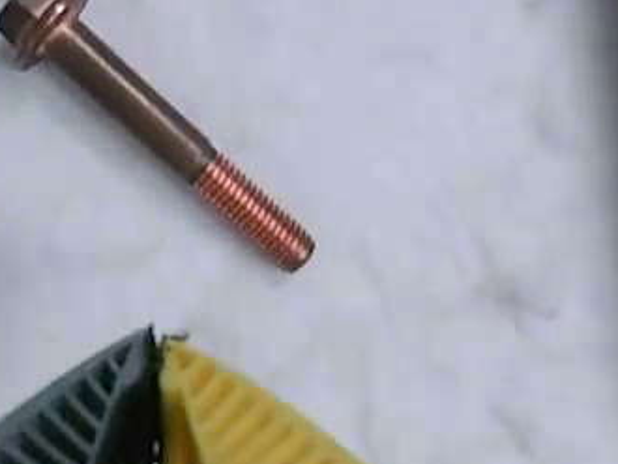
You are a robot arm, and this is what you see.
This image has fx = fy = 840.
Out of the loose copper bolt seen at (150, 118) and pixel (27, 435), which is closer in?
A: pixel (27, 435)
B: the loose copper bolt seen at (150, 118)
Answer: A
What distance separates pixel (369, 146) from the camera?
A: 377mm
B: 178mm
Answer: B
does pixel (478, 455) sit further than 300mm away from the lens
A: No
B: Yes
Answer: A
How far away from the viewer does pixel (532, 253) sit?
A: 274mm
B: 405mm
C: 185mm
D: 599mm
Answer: C
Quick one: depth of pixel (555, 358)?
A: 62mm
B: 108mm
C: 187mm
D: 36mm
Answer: C
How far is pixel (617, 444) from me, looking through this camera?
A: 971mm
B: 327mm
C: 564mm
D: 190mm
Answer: D
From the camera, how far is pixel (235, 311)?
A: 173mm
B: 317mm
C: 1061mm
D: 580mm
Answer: A
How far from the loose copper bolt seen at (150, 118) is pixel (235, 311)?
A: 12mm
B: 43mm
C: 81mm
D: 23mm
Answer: B
